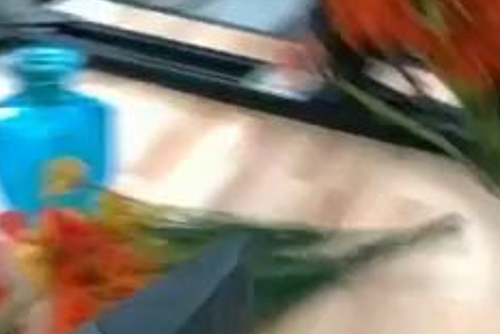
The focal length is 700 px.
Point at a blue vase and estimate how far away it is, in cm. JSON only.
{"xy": [46, 130], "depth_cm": 43.0}
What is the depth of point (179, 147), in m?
0.601
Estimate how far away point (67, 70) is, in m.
0.436
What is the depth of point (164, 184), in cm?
55.2
